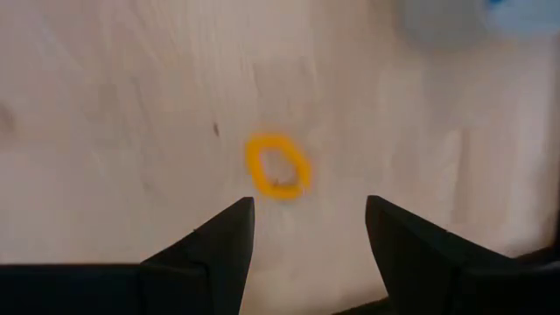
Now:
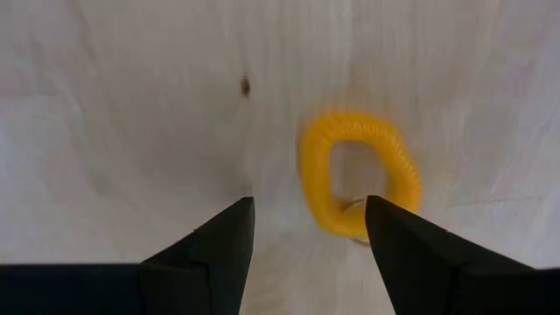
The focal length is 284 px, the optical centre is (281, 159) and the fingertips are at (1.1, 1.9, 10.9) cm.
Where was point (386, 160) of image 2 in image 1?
[288, 156]
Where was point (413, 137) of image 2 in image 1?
[300, 145]
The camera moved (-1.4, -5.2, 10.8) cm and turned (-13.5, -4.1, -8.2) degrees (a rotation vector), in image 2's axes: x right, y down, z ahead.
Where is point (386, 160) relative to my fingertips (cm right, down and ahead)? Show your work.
Match in image 1: (288, 156)
Lens distortion: small
Corrected for the turn = (288, 156) rotated by (13.5, 4.1, 8.2) degrees = (314, 90)
Shift in x = 314 - 386 = -72 px
Pixels from centre = 314 - 281 = 33 px
Depth = (focal length * move right - pixels from centre * move ahead) / shift = (284 * (-1.4) - 33 * 10.8) / (-72) = (-397.6 - 356.4) / (-72) = -754 / (-72) = 10.5 cm
Right of the camera = (x - centre x) * depth / focal length = (386 - 281) * 10.5 / 284 = 3.9 cm
Down from the camera = (y - centre y) * depth / focal length = (160 - 159) * 10.5 / 284 = 0.0 cm
From the fingertips = (right, down, depth) - fingertips = (3.9, 0.0, 10.5) - (1.1, 1.9, 10.9) = (2.8, -1.9, -0.4) cm
Is that point where the fingertips would close? no
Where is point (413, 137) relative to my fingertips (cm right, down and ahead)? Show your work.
Match in image 1: (300, 145)
Lens distortion: small
Corrected for the turn = (300, 145) rotated by (13.5, 4.1, 8.2) degrees = (329, 80)
Shift in x = 329 - 413 = -84 px
Pixels from centre = 329 - 281 = 48 px
Depth = (focal length * move right - pixels from centre * move ahead) / shift = (284 * (-1.4) - 48 * 10.8) / (-84) = (-397.6 - 518.4) / (-84) = -916 / (-84) = 10.9 cm
Right of the camera = (x - centre x) * depth / focal length = (413 - 281) * 10.9 / 284 = 5.1 cm
Down from the camera = (y - centre y) * depth / focal length = (137 - 159) * 10.9 / 284 = -0.8 cm
From the fingertips = (right, down, depth) - fingertips = (5.1, -0.8, 10.9) - (1.1, 1.9, 10.9) = (4.0, -2.7, 0.0) cm
Is that point where the fingertips would close? no
